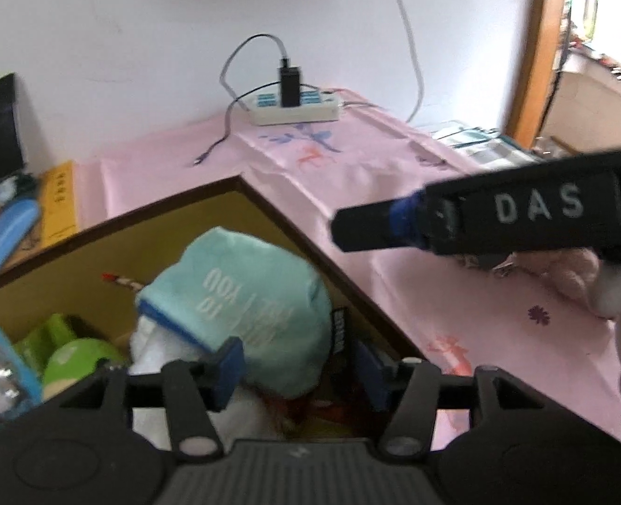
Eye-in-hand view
What's the distance to the cardboard box near <273, 211> from the camera position in m?
=> 0.225 meters
